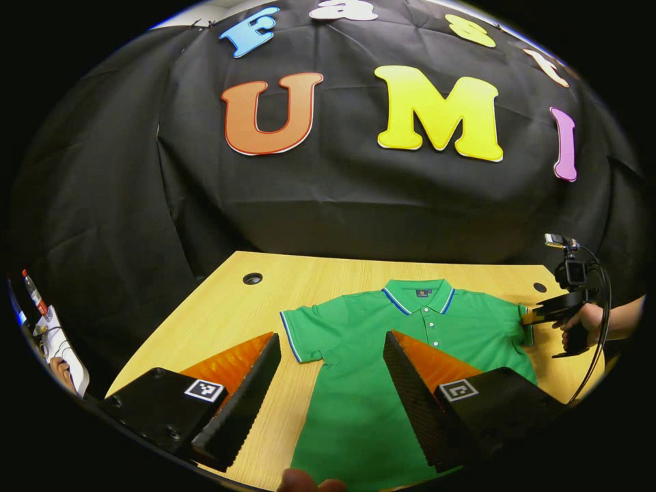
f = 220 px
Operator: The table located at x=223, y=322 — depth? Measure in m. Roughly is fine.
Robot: roughly 0.38 m
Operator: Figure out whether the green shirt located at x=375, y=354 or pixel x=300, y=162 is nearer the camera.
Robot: the green shirt located at x=375, y=354
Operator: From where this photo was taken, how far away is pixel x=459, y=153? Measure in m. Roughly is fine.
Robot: roughly 0.40 m
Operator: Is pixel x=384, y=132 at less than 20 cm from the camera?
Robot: no
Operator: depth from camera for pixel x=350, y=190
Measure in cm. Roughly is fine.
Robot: roughly 50 cm
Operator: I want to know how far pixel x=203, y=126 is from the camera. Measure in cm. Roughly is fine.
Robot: roughly 46 cm
